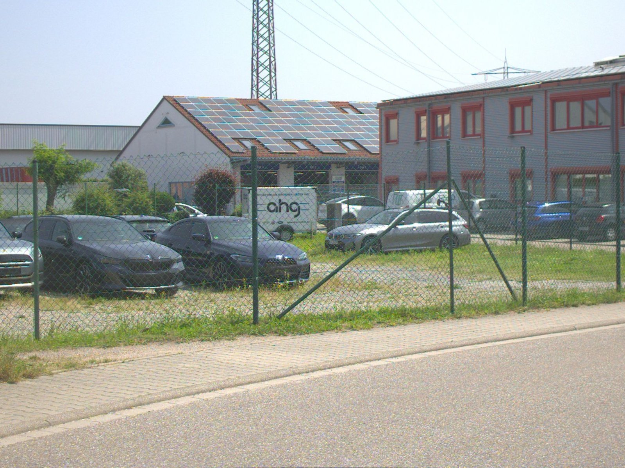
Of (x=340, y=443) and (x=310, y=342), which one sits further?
(x=310, y=342)

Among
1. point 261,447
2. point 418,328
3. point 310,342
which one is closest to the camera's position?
point 261,447

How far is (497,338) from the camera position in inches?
551

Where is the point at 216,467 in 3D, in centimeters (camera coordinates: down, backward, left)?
(134, -773, 55)

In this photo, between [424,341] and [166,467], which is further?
[424,341]

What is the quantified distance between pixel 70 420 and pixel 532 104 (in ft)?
178

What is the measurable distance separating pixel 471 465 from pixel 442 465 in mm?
170

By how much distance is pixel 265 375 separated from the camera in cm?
1106

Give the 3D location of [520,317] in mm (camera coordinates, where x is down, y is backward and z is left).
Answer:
(1009, -16291, -2527)

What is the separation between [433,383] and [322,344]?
2.31 metres

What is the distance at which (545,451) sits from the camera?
325 inches

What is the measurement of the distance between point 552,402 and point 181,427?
9.80 ft

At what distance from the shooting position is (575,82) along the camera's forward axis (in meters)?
58.4

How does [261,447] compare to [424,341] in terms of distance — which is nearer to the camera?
[261,447]

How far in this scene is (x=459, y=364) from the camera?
12.2m

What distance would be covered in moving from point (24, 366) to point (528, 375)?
169 inches

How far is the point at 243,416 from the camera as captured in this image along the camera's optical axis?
9397mm

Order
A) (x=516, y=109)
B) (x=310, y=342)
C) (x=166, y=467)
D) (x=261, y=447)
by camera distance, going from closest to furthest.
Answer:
(x=166, y=467), (x=261, y=447), (x=310, y=342), (x=516, y=109)

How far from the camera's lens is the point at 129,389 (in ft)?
33.3

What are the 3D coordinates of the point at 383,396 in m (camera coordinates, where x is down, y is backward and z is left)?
(1.26, -10.43, -0.55)

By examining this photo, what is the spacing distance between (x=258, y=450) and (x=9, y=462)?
1469 millimetres

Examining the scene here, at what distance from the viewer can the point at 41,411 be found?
9211 mm

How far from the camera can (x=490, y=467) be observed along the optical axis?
25.4 feet
